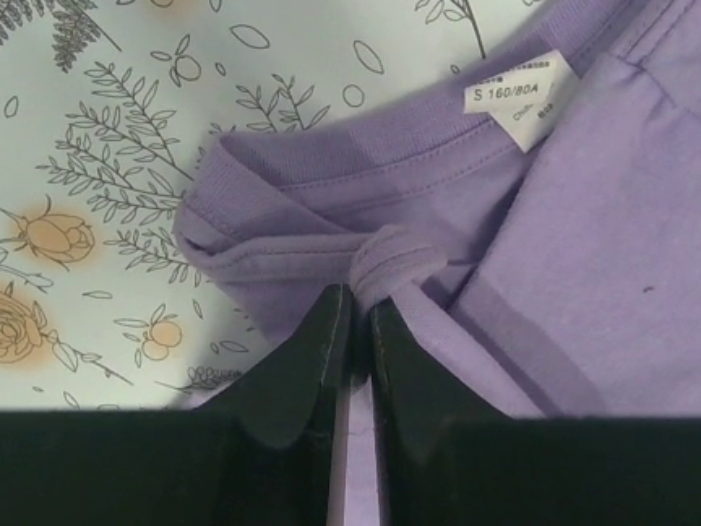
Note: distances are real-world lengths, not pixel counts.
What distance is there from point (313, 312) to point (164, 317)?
9.5cm

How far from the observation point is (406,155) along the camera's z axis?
0.181 m

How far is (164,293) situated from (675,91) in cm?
16.2

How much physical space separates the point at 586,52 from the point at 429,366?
4.61 inches

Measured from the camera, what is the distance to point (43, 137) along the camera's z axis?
0.574ft

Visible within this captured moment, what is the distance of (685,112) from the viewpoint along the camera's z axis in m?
0.178

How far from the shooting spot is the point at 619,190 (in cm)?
19.1

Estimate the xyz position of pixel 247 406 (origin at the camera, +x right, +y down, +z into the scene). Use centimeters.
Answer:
(-1.3, 1.8, 8.1)

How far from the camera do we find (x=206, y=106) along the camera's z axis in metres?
0.174

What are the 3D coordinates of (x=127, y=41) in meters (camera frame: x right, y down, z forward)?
(-0.059, -0.058, 0.165)

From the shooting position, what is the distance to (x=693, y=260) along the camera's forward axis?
0.206 meters

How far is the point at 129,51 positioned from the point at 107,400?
117mm

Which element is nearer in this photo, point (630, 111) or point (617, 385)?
point (630, 111)

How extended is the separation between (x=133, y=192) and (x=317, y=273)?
59 mm

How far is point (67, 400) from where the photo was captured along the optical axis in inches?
8.56

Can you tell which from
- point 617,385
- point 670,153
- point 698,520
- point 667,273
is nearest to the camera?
point 698,520

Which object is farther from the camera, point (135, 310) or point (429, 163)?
point (135, 310)

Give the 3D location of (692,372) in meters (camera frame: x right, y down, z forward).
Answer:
(0.124, 0.040, 0.229)

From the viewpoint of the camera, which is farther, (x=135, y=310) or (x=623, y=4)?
(x=135, y=310)

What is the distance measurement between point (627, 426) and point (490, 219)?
6.39 inches

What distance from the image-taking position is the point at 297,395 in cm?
8.6

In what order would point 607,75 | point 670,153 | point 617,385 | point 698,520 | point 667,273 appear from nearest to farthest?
point 698,520, point 607,75, point 670,153, point 667,273, point 617,385

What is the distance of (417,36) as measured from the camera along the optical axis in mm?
169
